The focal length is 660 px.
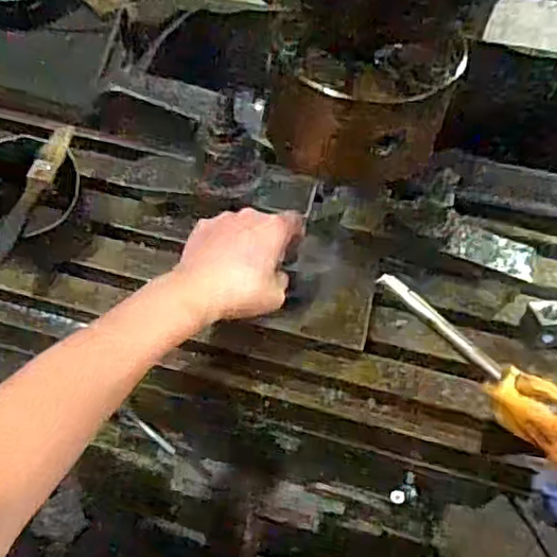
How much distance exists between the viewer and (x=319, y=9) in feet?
1.395

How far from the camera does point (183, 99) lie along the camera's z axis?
2.276 ft

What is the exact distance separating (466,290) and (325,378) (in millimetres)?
153

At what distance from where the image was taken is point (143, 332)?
39.1cm

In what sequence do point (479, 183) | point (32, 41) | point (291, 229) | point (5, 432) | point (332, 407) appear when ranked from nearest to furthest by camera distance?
point (5, 432)
point (291, 229)
point (332, 407)
point (479, 183)
point (32, 41)

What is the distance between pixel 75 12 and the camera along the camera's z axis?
5.008ft

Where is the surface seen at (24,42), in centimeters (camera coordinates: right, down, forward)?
(-57.9, -53.2, 149.2)

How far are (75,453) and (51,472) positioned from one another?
0.066ft

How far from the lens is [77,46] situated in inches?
61.29

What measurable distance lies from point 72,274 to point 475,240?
13.57 inches

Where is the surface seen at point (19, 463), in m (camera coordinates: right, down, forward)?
(-0.128, 0.091, 0.309)

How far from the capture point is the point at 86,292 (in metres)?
0.583

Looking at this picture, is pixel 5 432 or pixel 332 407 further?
pixel 332 407

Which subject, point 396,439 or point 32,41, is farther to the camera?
point 32,41

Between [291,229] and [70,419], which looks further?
[291,229]

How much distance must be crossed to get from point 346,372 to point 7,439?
11.69 inches

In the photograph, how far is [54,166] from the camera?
0.555 meters

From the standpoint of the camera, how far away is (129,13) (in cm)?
81.6

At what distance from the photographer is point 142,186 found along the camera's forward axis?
618 mm

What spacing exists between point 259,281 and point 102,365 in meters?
0.136

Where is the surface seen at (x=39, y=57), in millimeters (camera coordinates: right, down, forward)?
(-557, -509, 1527)

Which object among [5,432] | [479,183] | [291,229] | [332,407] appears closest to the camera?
[5,432]
